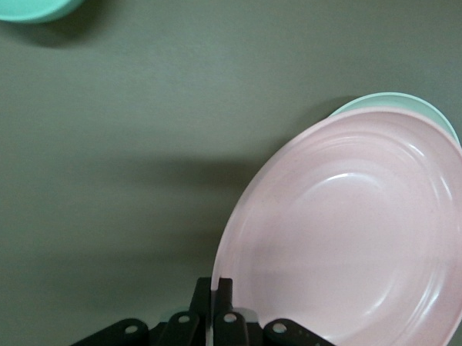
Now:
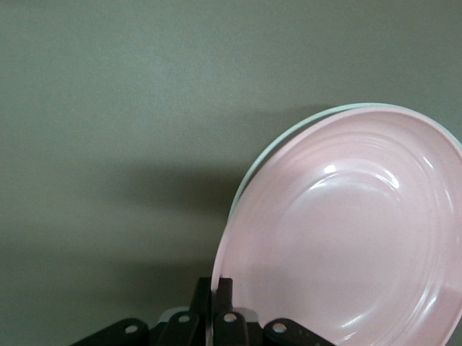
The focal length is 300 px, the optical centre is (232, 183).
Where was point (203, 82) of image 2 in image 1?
[265, 89]
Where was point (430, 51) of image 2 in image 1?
[415, 50]
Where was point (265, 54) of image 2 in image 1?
[304, 65]
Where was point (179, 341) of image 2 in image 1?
on the gripper
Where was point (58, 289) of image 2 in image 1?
[177, 243]
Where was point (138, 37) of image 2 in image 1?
[220, 63]
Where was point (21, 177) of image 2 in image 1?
[148, 168]
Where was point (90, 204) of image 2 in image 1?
[195, 182]
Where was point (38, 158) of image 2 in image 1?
[158, 154]
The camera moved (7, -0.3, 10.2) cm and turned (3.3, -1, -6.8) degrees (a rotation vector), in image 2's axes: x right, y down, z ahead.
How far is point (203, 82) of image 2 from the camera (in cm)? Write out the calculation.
In image 1: (265, 89)
Lens distortion: small
With the camera's turn undone = (265, 89) rotated by (-3.3, 1, 6.8) degrees = (279, 112)
Shift in x = 279 − 203 = 76 px
Pixels from centre = 279 − 232 = 47 px
Depth = (focal length × move right − pixels from centre × move ahead) ÷ shift = (300 × 7 − 47 × 10.2) ÷ 76 = (2100 − 479.4) ÷ 76 = 1620.6 ÷ 76 = 21.3 cm
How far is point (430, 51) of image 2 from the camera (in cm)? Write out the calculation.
In image 1: (415, 50)
Lens distortion: small
With the camera's turn undone = (415, 50) rotated by (-3.3, 1, 6.8) degrees = (432, 91)
Shift in y = 91 − 51 = 40 px
Pixels from centre = 91 − 183 = -92 px
Depth = (focal length × move down − pixels from centre × move ahead) ÷ shift = (300 × (-0.3) − (-92) × 10.2) ÷ 40 = (-90 − (-938.4)) ÷ 40 = 848.4 ÷ 40 = 21.2 cm
